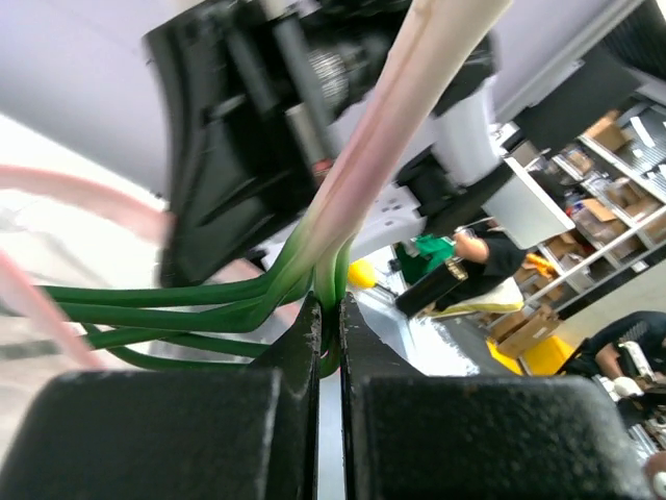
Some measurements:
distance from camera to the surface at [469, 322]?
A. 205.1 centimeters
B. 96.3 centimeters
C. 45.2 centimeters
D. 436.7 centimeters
D
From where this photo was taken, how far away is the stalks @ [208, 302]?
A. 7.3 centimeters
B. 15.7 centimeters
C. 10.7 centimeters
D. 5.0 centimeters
B
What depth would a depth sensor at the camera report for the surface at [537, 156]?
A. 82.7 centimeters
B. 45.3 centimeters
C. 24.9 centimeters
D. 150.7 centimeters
A
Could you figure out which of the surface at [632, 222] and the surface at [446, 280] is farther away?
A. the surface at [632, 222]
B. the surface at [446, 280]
A
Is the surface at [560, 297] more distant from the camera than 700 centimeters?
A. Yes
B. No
B
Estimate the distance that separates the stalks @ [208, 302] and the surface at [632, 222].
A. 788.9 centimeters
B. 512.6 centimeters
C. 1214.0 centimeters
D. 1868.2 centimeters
B
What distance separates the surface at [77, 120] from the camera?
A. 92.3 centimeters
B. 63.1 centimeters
B
